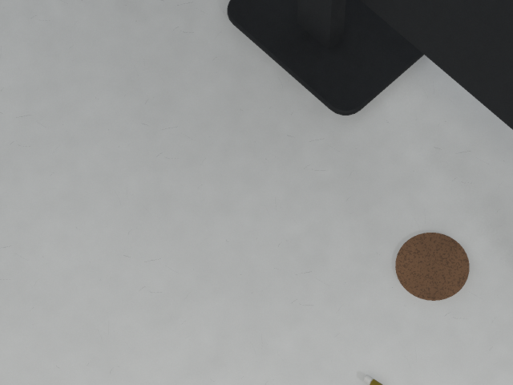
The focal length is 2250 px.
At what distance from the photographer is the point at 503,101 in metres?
2.53

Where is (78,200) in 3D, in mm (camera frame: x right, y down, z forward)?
(-210, 9, 2655)

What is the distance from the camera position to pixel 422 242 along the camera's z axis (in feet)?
8.62

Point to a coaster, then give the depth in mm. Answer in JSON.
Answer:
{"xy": [432, 266], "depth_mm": 2612}

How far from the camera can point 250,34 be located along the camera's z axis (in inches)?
108.23

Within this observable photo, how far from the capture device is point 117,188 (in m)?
2.66

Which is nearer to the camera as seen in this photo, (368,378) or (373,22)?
(368,378)

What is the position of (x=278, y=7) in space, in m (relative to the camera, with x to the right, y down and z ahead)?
(0.027, -0.228, 2.767)

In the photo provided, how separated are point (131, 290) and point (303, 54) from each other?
0.37m

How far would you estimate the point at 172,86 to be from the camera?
2.73 meters

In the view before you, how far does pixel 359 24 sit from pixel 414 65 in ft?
0.28

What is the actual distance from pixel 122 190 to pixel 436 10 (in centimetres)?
43.9

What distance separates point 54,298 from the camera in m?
2.60

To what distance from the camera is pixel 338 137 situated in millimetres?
2695

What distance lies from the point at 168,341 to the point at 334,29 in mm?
436

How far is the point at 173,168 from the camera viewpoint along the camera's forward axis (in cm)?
267.5

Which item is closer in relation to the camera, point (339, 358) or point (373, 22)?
point (339, 358)
